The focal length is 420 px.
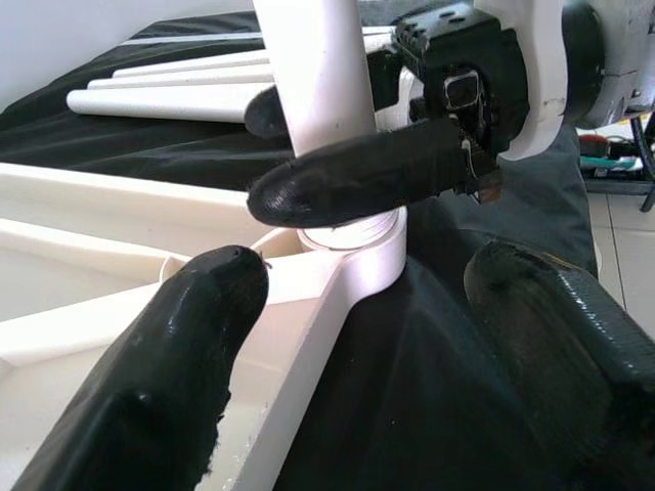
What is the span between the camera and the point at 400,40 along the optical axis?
16.1cm

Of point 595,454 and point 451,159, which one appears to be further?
point 451,159

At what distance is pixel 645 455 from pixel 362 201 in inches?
3.45

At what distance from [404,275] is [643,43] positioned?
0.143 metres

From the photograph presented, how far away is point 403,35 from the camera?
15.6 centimetres

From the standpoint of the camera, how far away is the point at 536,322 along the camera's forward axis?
72mm

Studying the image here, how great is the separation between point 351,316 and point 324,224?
0.330ft

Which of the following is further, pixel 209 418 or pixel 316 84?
pixel 316 84

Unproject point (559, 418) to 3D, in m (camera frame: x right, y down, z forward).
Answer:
(0.038, 0.029, 0.067)

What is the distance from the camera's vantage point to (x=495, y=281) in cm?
8.8

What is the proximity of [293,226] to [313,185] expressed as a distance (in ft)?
0.058

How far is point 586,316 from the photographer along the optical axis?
0.210ft

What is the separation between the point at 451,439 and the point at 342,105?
0.461 feet

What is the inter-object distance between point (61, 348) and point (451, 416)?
204 mm

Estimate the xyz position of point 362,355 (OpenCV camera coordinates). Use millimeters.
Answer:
(16, 55, 203)

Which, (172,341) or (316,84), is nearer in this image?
(172,341)

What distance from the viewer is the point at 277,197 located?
12.5 centimetres

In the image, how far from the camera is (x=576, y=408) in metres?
0.063

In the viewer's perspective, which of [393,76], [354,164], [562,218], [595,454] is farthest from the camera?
[562,218]

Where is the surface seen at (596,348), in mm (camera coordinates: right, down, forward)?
(40, 16, 61)

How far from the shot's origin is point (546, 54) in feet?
0.416

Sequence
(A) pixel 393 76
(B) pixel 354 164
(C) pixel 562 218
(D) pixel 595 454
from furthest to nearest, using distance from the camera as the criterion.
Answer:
(C) pixel 562 218 > (A) pixel 393 76 > (B) pixel 354 164 > (D) pixel 595 454

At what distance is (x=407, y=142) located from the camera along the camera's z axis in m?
0.123
